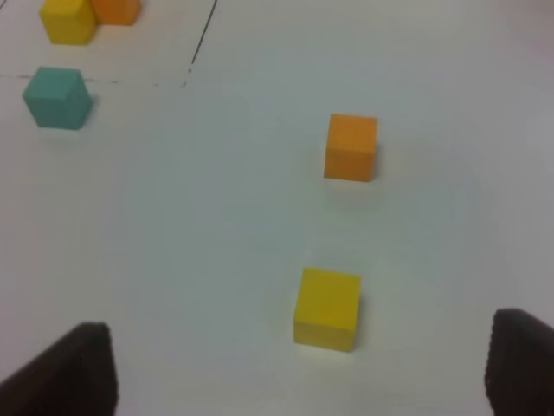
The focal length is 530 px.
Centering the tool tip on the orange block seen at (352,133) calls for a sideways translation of 7.0 centimetres right.
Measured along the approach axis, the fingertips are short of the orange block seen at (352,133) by 33.6 centimetres.
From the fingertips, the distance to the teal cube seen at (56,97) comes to 43.6 centimetres.
